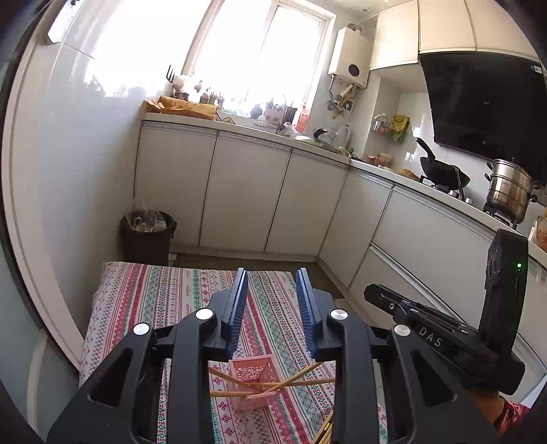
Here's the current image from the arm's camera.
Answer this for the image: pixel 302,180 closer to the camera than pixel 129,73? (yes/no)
No
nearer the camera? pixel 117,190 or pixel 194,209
pixel 117,190
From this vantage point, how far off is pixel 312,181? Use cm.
120.2
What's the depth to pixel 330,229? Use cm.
135.8
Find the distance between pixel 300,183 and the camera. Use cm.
118.4
